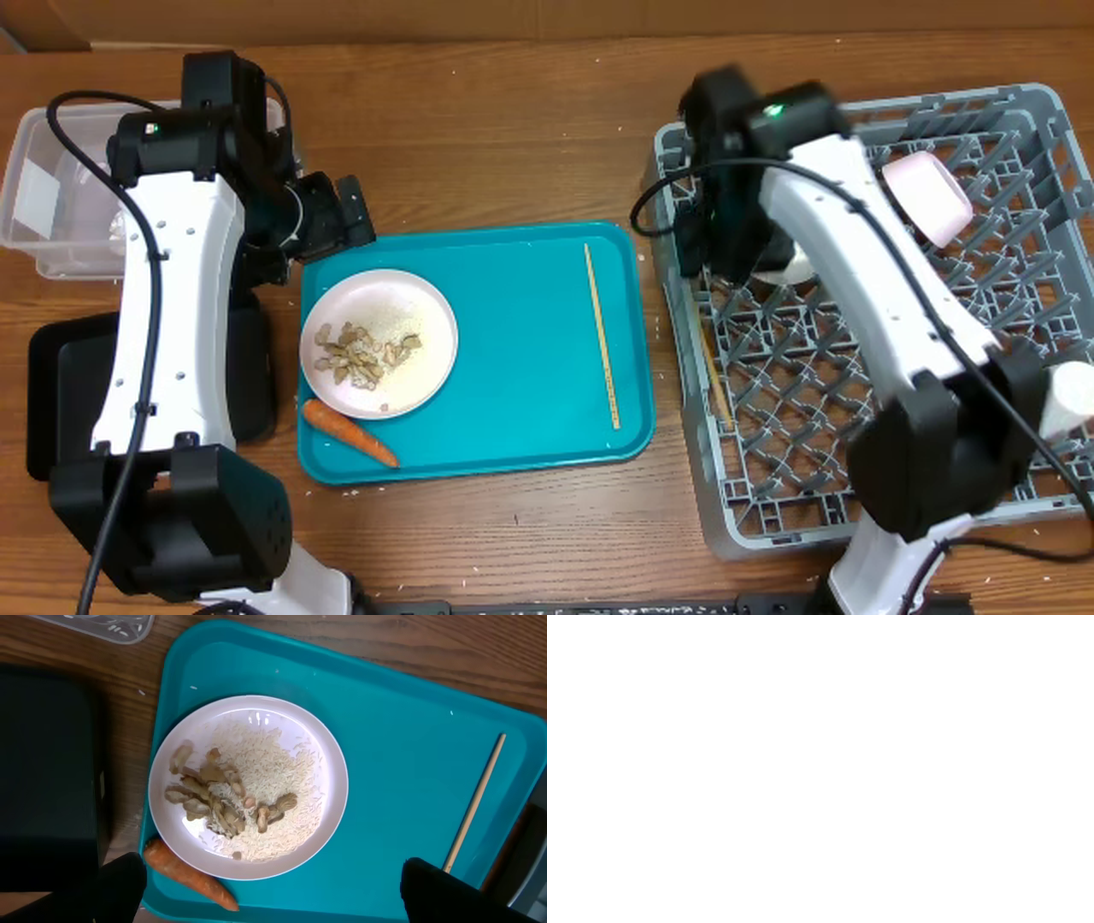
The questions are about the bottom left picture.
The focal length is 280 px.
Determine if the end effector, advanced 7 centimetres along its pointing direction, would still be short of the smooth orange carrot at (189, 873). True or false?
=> True.
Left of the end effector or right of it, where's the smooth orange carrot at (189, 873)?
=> Left.
